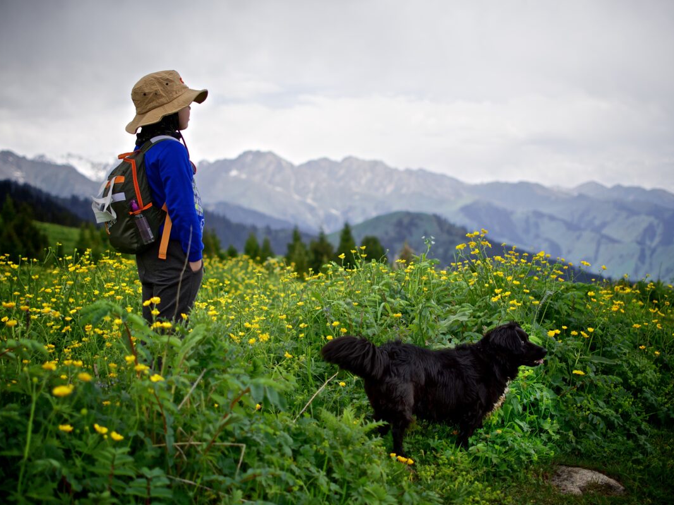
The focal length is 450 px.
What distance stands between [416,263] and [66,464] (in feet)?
18.2

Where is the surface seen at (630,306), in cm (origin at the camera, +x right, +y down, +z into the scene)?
(529, 98, 825)

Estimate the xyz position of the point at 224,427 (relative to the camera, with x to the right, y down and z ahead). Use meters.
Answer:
(-0.77, 1.19, 3.07)

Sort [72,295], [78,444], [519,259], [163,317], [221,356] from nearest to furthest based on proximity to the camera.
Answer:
[78,444] < [221,356] < [163,317] < [72,295] < [519,259]

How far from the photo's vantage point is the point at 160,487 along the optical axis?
2841 millimetres

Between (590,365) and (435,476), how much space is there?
311 centimetres

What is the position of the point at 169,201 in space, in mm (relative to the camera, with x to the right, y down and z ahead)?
(-1571, -476, 4215)

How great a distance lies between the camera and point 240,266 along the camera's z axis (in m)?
13.3

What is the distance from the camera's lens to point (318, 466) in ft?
12.0

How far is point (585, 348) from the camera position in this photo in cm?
645

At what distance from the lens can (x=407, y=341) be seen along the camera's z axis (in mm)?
5900

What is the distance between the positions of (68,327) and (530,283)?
20.8 ft

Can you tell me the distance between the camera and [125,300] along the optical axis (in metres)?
6.76

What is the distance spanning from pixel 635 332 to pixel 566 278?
1.35 m

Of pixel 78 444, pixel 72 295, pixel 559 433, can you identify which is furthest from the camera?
pixel 72 295

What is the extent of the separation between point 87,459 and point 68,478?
0.39 metres

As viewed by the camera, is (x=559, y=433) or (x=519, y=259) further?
(x=519, y=259)

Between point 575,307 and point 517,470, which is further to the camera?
point 575,307

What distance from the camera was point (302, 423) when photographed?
12.4 ft

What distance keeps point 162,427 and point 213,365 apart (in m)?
0.53

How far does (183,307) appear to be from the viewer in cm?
453

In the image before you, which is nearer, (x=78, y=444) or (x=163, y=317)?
(x=78, y=444)

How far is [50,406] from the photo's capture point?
9.96ft
